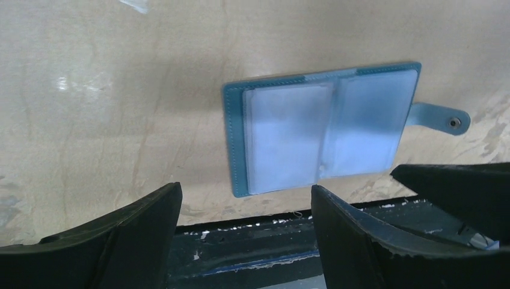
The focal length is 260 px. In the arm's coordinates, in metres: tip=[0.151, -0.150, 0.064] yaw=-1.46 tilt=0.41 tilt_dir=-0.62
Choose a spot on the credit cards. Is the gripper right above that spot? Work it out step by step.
Credit cards: at (289, 138)
Where the gripper would land: (226, 141)
Offset right in the image ≈ 0.048 m
Offset up in the image ≈ -0.001 m
Image right, in the arm's axes = (cos(yaw), sin(yaw)) = (cos(-1.46), sin(-1.46)) = (0.111, -0.994)
Image up, in the arm's axes = (-sin(yaw), cos(yaw)) = (0.994, 0.111)
Move = offset right * image right + offset up * image up = 0.048 * (0.111, -0.994) + (-0.001) * (0.994, 0.111) = (0.004, -0.048) m
Goal = tip + move = (0.151, -0.150) + (0.004, -0.048) = (0.155, -0.198) m
Length of the move = sqrt(0.004^2 + (-0.048)^2) = 0.048 m
Lined up (within 0.02 m)? 0.048 >= 0.02, so no
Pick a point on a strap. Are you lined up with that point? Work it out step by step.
Strap: at (435, 115)
Where the gripper would land: (226, 141)
Offset right in the image ≈ 0.181 m
Offset up in the image ≈ 0.008 m
Image right, in the arm's axes = (cos(yaw), sin(yaw)) = (cos(-1.46), sin(-1.46)) = (0.111, -0.994)
Image up, in the arm's axes = (-sin(yaw), cos(yaw)) = (0.994, 0.111)
Move = offset right * image right + offset up * image up = 0.181 * (0.111, -0.994) + 0.008 * (0.994, 0.111) = (0.028, -0.179) m
Goal = tip + move = (0.151, -0.150) + (0.028, -0.179) = (0.179, -0.329) m
Length of the move = sqrt(0.028^2 + (-0.179)^2) = 0.181 m
Lined up (within 0.02 m)? 0.181 >= 0.02, so no
